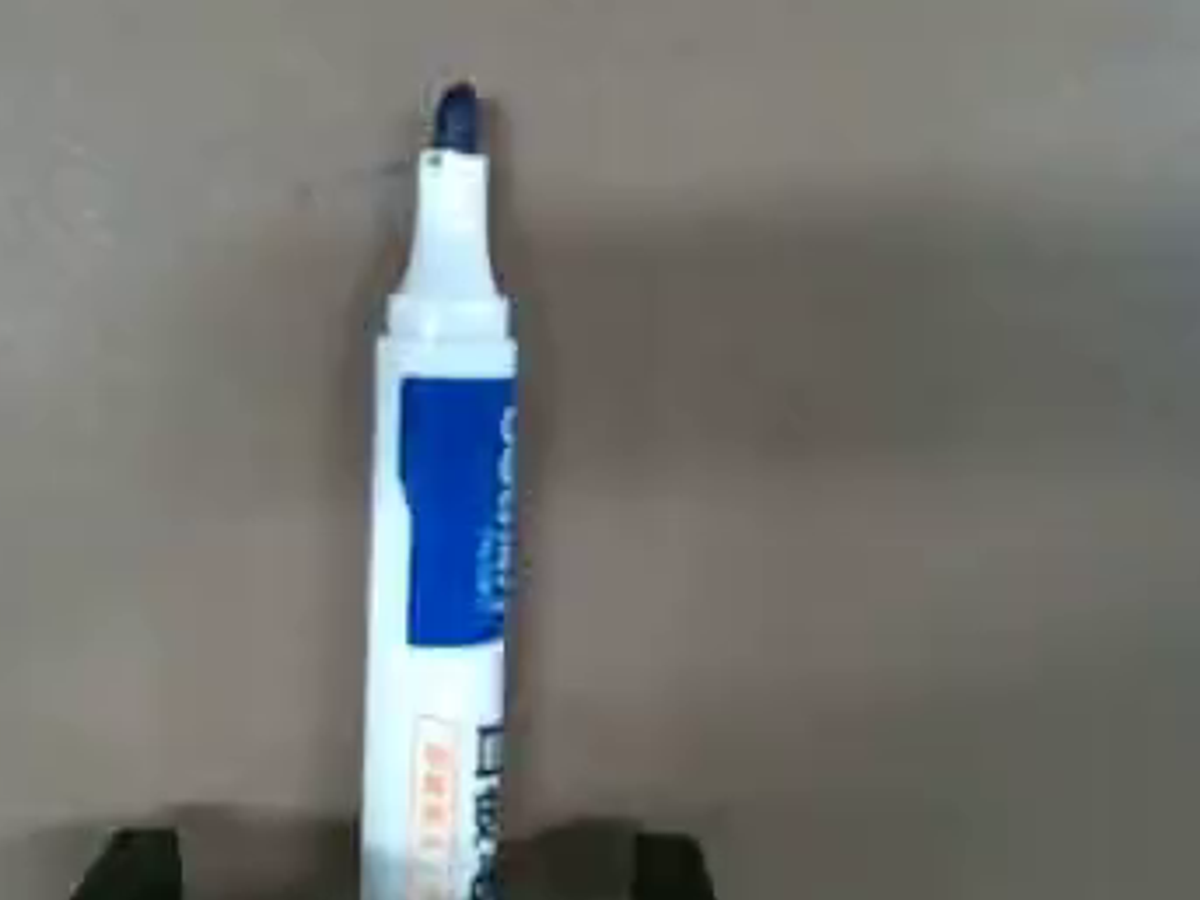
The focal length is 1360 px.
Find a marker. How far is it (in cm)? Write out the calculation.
Pixel: (442, 555)
Edges: (369, 678), (502, 682)
Size in the image = sqrt((502 - 369)^2 + (682 - 678)^2) = 133 px
Real size ≈ 1.4 cm
Depth = focal length * real size / size in the image = 1360 * 1.4 / 133 = 14.3 cm
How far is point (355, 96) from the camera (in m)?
0.147
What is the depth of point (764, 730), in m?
0.155
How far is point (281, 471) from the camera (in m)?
0.152
